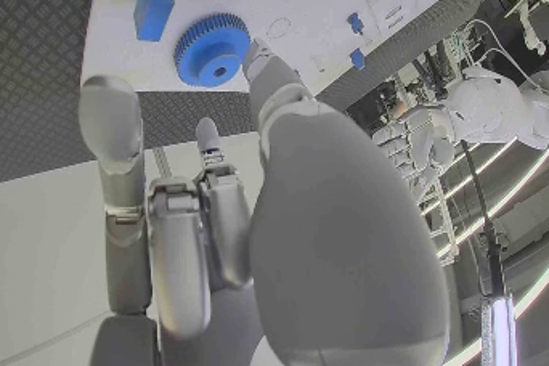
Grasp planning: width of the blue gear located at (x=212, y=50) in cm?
5.6
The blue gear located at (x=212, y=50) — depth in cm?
14.0
